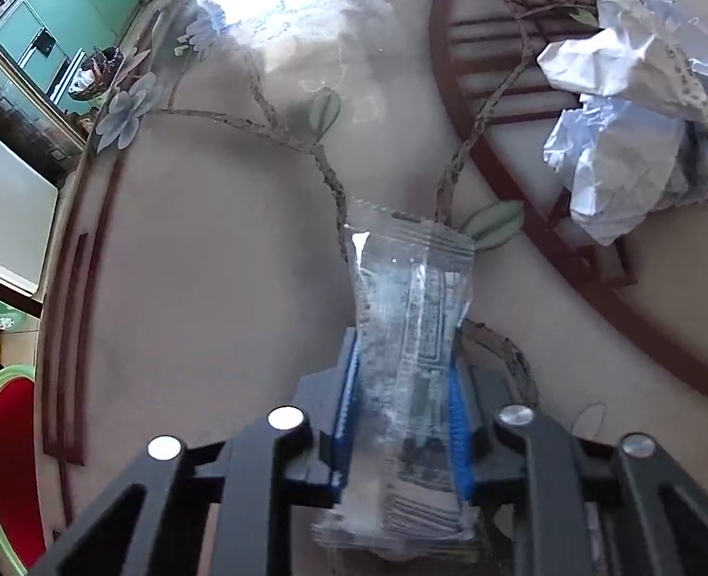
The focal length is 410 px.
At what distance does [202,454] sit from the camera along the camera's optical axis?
0.080m

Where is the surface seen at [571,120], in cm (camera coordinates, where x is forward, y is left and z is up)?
(11.2, -7.1, 5.4)

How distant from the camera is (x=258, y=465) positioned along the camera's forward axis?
2.74 inches

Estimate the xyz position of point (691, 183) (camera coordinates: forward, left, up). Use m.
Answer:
(0.094, -0.107, 0.030)

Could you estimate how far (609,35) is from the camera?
81 mm

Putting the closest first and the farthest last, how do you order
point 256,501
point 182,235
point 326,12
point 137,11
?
point 256,501 → point 182,235 → point 326,12 → point 137,11

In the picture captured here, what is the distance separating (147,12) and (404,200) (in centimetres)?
273.9

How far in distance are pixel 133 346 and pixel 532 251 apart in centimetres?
16.9

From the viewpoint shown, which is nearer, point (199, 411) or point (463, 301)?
point (463, 301)

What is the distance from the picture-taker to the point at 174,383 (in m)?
0.152

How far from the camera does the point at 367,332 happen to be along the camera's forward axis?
11.5 cm

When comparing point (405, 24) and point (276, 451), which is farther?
point (405, 24)

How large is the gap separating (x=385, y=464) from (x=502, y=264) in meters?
0.078

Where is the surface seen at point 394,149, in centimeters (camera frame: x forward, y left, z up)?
(16.1, -1.6, 5.7)

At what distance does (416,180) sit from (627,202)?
0.267 ft

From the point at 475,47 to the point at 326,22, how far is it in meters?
0.092

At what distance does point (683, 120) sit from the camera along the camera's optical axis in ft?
0.256

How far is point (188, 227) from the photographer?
175mm

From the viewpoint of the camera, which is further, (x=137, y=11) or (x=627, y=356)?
(x=137, y=11)

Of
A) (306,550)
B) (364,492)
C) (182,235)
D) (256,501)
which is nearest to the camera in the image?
(256,501)

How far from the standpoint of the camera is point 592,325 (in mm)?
120

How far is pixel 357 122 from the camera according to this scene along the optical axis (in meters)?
0.170

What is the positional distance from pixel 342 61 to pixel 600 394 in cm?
19.0
